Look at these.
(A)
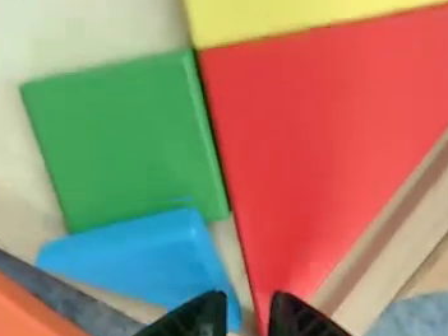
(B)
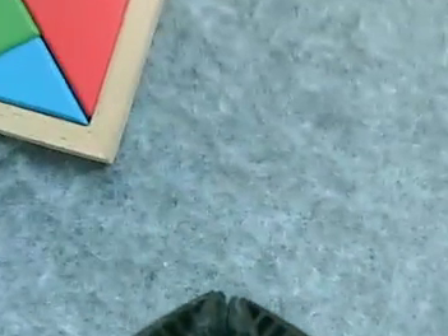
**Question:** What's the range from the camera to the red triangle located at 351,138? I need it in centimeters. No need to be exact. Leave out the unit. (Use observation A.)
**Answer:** 11

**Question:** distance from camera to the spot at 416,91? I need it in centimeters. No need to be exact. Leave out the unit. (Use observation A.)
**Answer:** 11

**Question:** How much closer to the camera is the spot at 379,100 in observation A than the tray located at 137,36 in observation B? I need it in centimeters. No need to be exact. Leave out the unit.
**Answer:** 9

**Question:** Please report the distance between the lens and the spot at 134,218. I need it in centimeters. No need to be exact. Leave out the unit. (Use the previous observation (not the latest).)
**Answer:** 12

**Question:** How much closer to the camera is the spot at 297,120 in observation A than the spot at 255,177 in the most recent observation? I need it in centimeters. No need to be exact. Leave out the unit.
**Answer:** 9

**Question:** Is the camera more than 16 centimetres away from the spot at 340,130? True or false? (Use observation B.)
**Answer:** true

